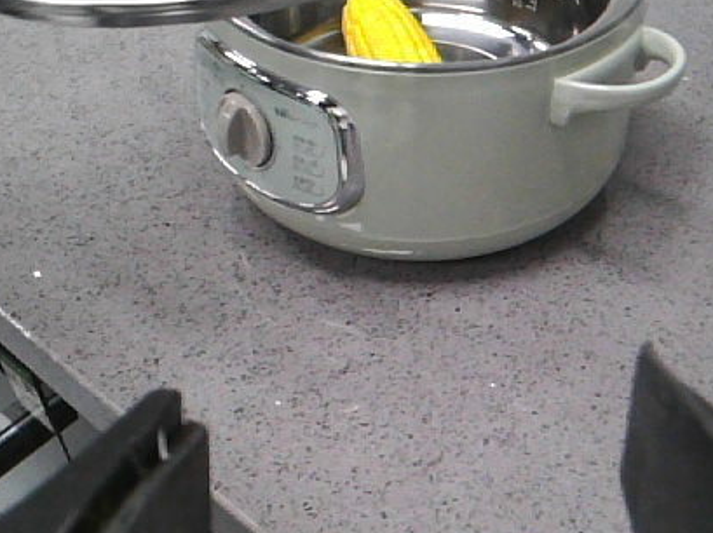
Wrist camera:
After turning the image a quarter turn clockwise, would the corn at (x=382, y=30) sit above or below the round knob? Below
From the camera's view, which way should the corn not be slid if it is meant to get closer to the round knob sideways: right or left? Right
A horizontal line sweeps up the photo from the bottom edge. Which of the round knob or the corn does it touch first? The round knob
